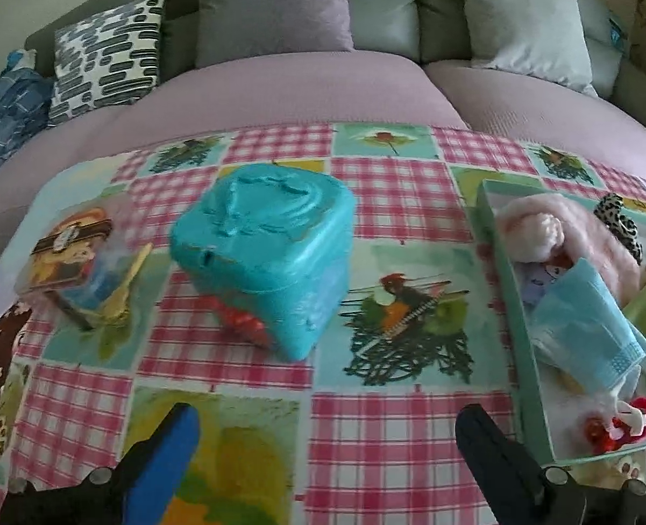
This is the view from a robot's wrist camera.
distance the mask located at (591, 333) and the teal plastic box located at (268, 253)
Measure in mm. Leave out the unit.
178
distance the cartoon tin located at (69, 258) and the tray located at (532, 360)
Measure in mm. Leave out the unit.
308
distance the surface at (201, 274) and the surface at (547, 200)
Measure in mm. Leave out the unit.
228
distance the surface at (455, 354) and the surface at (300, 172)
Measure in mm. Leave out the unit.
141
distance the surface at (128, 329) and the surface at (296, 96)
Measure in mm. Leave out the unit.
436
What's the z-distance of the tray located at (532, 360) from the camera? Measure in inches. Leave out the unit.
5.9
